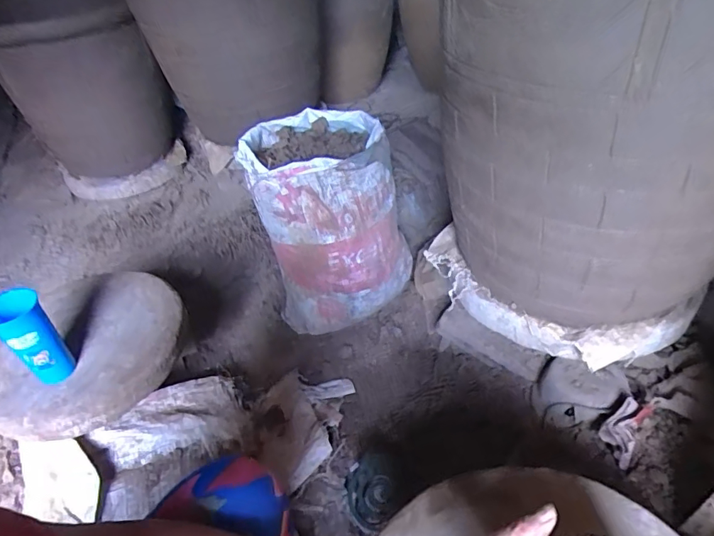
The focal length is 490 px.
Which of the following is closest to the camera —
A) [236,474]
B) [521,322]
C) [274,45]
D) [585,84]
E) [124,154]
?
[236,474]

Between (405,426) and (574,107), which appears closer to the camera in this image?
(574,107)

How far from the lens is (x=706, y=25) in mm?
376

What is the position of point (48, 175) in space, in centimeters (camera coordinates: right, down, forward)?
(-110.9, -33.3, 174.2)

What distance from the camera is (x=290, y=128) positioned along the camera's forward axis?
0.975 meters

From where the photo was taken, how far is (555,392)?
0.744 meters

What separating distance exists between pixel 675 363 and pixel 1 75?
5.061ft

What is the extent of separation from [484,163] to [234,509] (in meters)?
0.452

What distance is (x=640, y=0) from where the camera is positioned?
1.239 feet

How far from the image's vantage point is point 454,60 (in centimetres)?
52.6

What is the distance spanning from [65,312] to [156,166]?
685 mm

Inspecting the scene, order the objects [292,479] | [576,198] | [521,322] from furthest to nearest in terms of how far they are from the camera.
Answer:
[292,479], [521,322], [576,198]

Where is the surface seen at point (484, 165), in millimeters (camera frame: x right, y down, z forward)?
(155, -125, 590)

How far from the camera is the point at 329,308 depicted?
40.53 inches

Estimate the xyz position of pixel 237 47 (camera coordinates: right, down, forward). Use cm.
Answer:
(-22.9, -42.4, 93.5)

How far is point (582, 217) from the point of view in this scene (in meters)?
0.532

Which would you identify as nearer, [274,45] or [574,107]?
[574,107]

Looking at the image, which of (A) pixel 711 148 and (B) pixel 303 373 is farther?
(B) pixel 303 373

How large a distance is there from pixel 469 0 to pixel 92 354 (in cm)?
75.8

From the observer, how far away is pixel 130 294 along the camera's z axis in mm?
896

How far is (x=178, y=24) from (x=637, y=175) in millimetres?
793

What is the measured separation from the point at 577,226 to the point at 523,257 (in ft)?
0.302

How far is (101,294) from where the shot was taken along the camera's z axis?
2.951 ft
